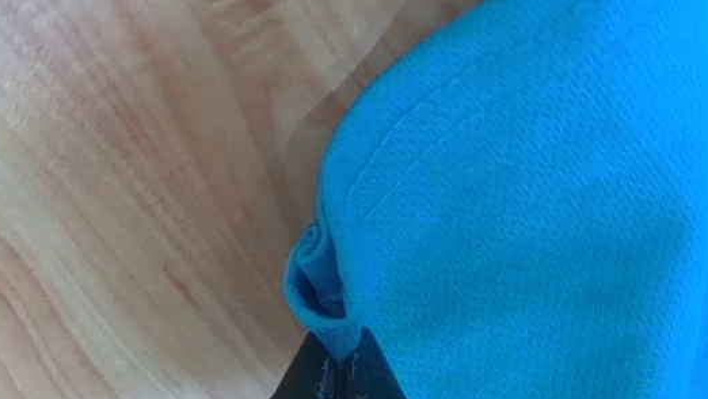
(1) Tell me the distance from the viewpoint to the spot at pixel (413,124). Use inches. Tell me briefly.
Solution: About 5.4 inches.
(2) How far is the spot at pixel (510,326) from where the picture was taken (inches)? Answer in a sentence.
Solution: It's 5.9 inches away.
(3) How far off is the spot at pixel (559,126) from whoever took this picture (inches)? Answer in a sentence.
Solution: It's roughly 5.5 inches from the lens.
(4) From the camera, how far is the spot at pixel (118,118) (inches)? Tell me briefly.
Solution: Depth: 5.2 inches.
(5) I want to know how far the spot at pixel (677,124) is from the camera. Use inches. Answer in a sentence.
Solution: The spot at pixel (677,124) sits about 5.6 inches away.
